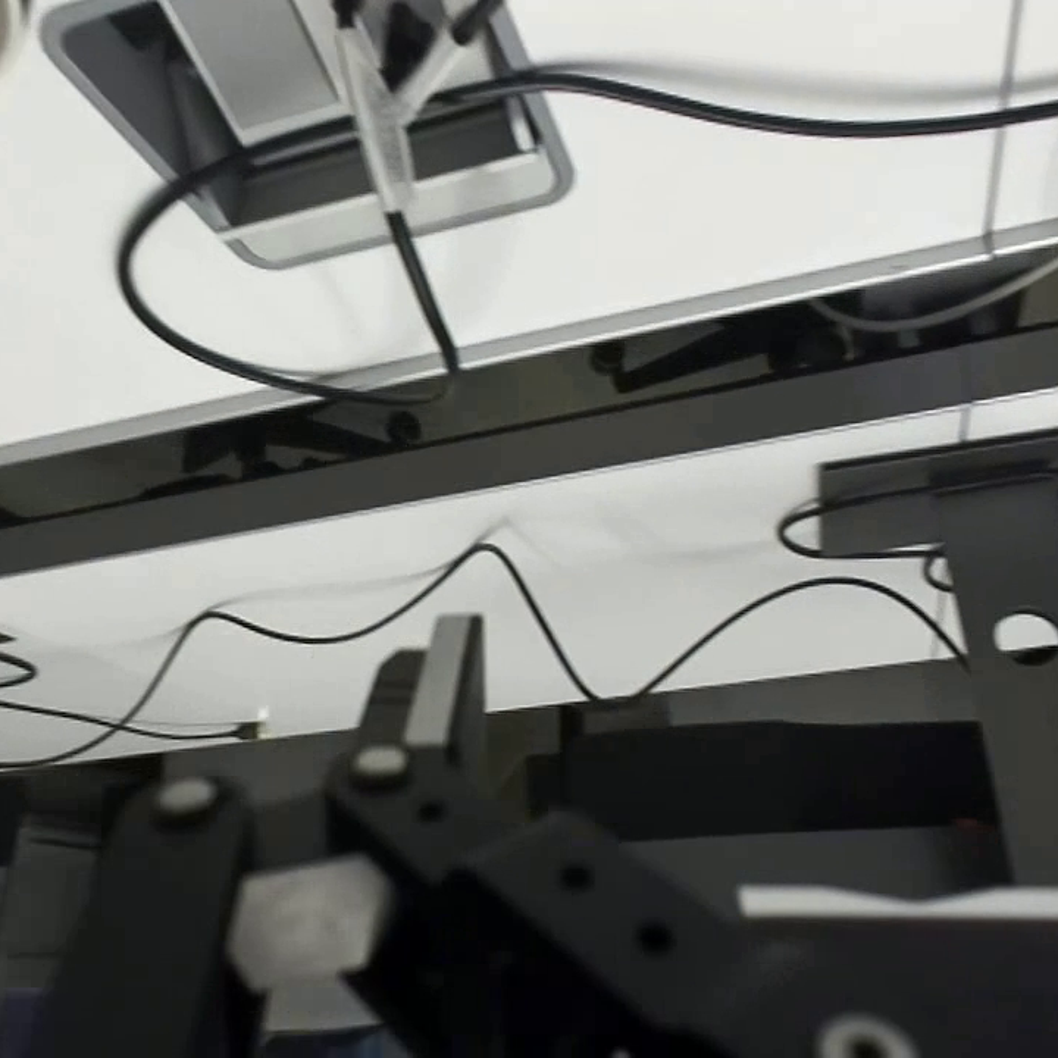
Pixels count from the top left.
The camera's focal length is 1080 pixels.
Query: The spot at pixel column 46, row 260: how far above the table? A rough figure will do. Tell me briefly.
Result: Its height is 0 millimetres.
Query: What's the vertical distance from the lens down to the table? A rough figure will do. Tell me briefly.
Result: The camera is at 317 millimetres.
